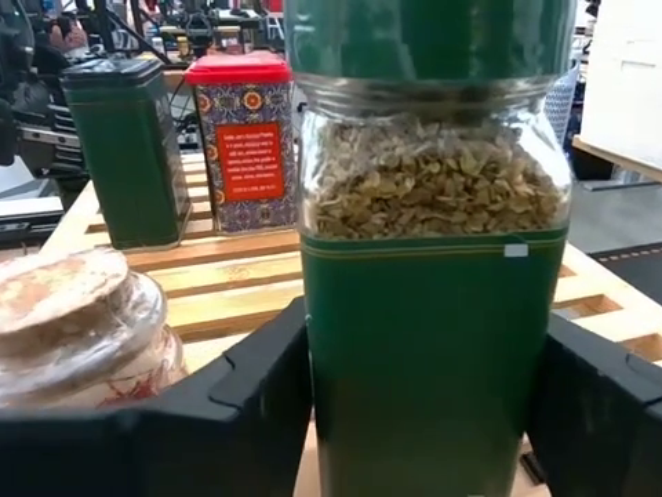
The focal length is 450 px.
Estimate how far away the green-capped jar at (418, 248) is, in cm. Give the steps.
True span ≈ 3.9 cm
Edge pixels: (302, 248), (563, 248)
Apparent span = 563 - 302 = 261 px
Distance from the camera = focal length × true span / apparent span = 450 × 3.9 / 261 = 6.7 cm
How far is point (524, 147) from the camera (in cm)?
6.3
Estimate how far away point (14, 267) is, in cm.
8.5
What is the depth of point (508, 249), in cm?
6.5
